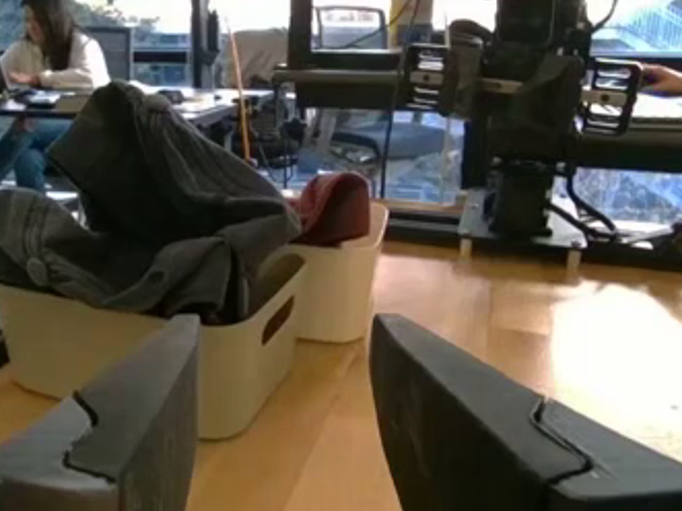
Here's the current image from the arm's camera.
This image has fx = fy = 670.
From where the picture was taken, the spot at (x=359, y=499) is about 37 cm away.
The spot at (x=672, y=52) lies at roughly 342 cm from the camera.
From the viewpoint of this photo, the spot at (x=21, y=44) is 293 cm away.
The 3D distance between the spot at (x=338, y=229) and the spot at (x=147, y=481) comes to 41 cm.
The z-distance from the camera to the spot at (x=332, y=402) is 46 cm.
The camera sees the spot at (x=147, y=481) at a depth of 6 cm.
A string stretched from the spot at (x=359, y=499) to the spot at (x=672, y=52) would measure 359 cm.
